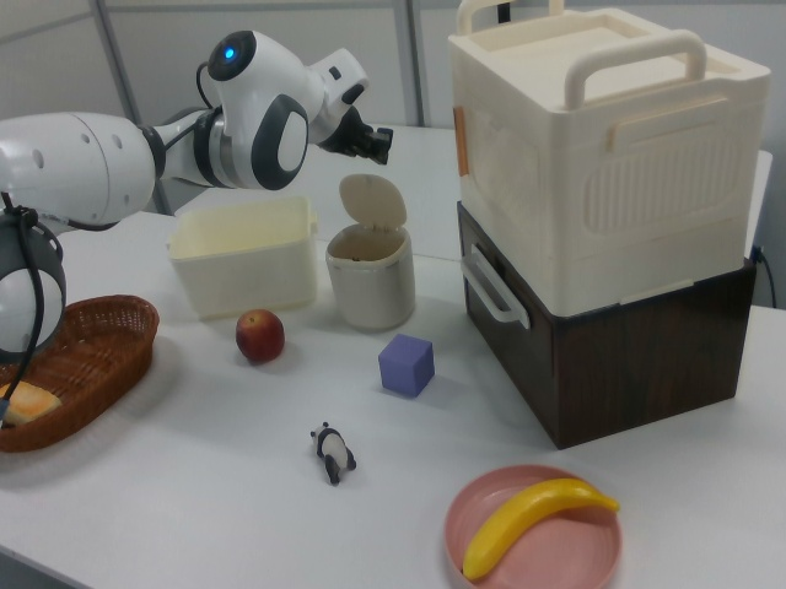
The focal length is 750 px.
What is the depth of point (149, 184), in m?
0.721
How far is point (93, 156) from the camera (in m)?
0.668
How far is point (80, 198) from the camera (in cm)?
66.2
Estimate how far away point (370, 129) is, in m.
1.059
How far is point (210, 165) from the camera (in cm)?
90.2
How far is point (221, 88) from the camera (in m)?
0.861
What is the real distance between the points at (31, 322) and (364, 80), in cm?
54.3
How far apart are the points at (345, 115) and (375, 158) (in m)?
0.147
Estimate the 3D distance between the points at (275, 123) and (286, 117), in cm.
1.6
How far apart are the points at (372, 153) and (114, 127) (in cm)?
48.2
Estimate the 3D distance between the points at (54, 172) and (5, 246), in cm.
9.3
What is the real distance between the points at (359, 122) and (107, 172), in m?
0.433
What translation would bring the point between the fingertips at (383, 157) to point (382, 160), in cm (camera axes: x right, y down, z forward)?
-0.2, 0.7, -1.6
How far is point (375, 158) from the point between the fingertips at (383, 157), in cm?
2.9
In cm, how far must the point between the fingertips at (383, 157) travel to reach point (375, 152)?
5.2
